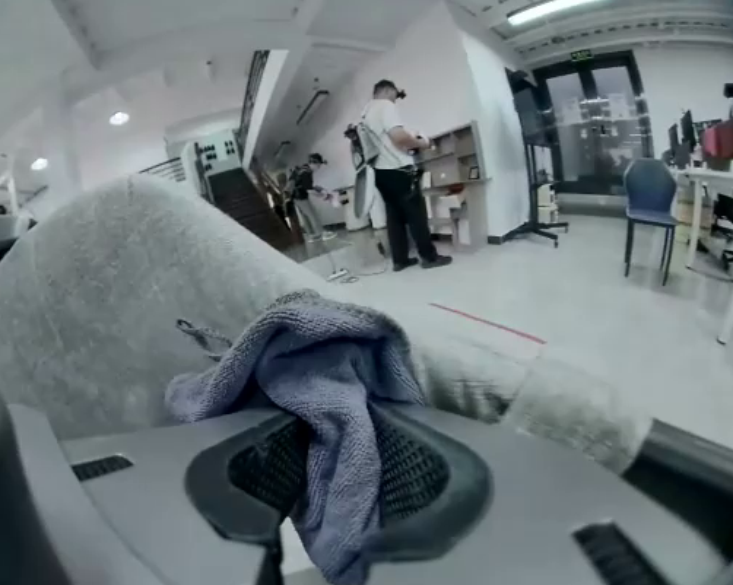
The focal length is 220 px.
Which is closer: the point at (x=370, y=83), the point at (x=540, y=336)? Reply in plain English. The point at (x=540, y=336) is nearer the lens.
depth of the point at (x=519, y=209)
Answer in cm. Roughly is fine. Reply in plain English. Roughly 242 cm.
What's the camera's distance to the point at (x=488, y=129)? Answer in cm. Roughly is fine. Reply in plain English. I'd say 184 cm.
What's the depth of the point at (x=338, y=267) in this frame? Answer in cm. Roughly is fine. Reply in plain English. The camera is 244 cm from the point at (x=338, y=267).
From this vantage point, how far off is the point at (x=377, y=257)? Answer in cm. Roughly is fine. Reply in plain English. Around 278 cm.
